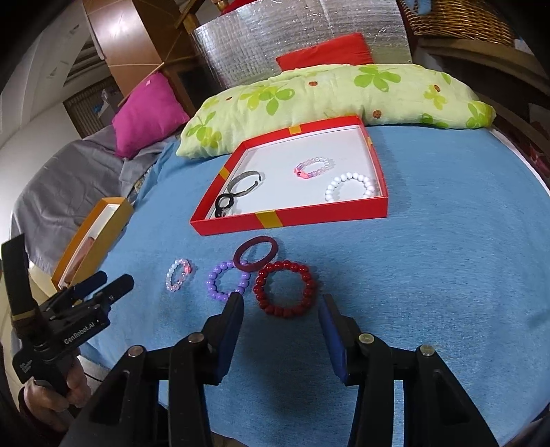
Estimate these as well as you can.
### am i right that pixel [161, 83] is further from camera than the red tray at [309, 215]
Yes

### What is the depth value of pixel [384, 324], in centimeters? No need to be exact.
15 cm, roughly.

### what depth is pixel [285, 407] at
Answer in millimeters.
Approximately 137 mm.

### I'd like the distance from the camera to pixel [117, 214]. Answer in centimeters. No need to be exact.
Pixel [117, 214] sits about 49 cm away.

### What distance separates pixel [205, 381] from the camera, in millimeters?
It's about 63 mm away.

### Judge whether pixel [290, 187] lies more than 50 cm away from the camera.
No

